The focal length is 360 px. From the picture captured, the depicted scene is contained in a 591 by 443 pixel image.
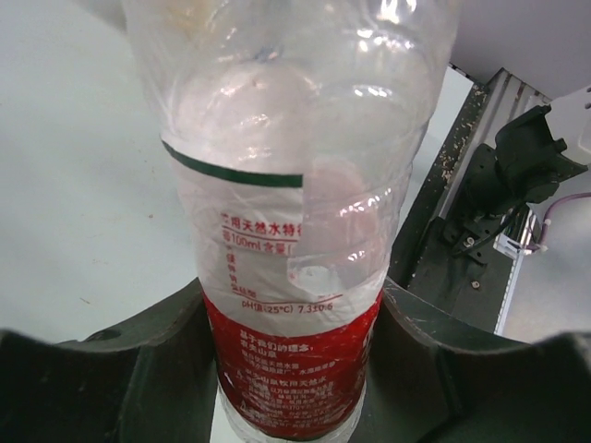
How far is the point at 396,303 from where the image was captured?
101 mm

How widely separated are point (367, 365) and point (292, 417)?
2.8 centimetres

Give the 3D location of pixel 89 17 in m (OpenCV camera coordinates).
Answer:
(-0.285, -0.280, 0.485)

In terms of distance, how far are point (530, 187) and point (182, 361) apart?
0.437m

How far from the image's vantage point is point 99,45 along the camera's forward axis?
470mm

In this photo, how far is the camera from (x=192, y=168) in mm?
70

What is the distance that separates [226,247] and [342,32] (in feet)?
0.153

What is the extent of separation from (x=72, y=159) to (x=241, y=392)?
0.396m

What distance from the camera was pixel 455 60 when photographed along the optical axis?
0.693 m

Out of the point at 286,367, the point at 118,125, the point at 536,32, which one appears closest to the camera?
the point at 286,367

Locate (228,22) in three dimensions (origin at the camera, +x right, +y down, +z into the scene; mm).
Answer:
(-12, -35, 63)

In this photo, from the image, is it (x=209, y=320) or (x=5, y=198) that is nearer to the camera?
(x=209, y=320)

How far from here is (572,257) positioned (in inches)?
20.22

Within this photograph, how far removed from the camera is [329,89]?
2.53 inches

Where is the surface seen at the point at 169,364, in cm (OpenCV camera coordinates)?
(-2.8, 3.0, 7.7)

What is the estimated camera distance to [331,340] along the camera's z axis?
90mm

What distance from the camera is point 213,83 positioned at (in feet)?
0.217

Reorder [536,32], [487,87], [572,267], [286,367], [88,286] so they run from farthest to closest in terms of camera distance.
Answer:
1. [487,87]
2. [536,32]
3. [572,267]
4. [88,286]
5. [286,367]

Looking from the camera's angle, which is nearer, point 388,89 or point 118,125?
point 388,89

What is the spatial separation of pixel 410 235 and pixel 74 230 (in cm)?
38.9

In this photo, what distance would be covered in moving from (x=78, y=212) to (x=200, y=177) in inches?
14.64

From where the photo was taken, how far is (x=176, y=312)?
3.64 inches
